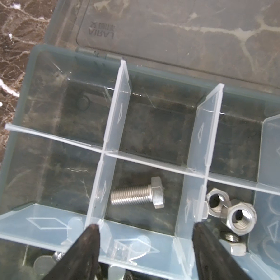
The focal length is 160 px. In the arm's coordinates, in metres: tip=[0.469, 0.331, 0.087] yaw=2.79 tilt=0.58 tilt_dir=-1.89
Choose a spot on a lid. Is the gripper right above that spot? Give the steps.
Lid: pixel (214, 37)
Where the gripper would land: (148, 203)
Gap right in the image ≈ 0.073 m
Gap up in the image ≈ 0.167 m
Image right, in the arm's axes = (cos(yaw), sin(yaw)) = (cos(2.79), sin(2.79)) = (-0.939, 0.344)
Image up, in the arm's axes = (-sin(yaw), cos(yaw)) = (-0.344, -0.939)
Move = gap right · image right + gap up · image up = 0.073 · (-0.939, 0.344) + 0.167 · (-0.344, -0.939) = (-0.126, -0.132) m
Target = tip + move = (0.469, 0.331) + (-0.126, -0.132) = (0.343, 0.199) m
Length of the move = √((-0.126)² + (-0.132)²) = 0.182 m
Lined up (within 0.02 m)? 0.182 ≥ 0.02, so no
